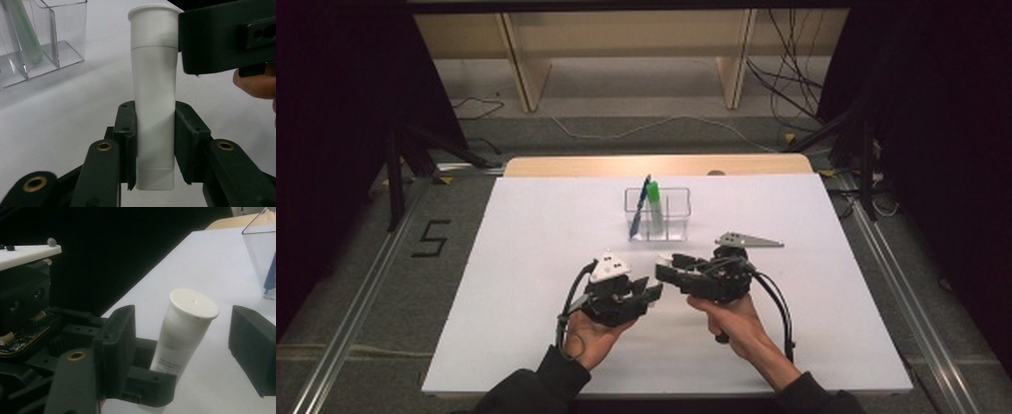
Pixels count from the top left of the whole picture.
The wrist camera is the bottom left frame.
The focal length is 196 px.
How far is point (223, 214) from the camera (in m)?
1.396
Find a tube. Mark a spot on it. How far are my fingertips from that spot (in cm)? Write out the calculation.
Where the fingertips would meet: pixel (180, 321), depth: about 11.2 cm
Tube: pixel (186, 323), depth: about 9.3 cm
Ahead = object depth - fingertip depth = 9.3 - 11.2 = -1.9 cm
Right of the fingertips: about 0.1 cm
Down from the fingertips: about 0.0 cm
Distance = sqrt(ahead^2 + right^2 + down^2) = sqrt((-1.9)^2 + 0.1^2 + 0.0^2) = 1.9 cm
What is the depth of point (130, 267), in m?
1.115
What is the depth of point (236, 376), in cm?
21.0
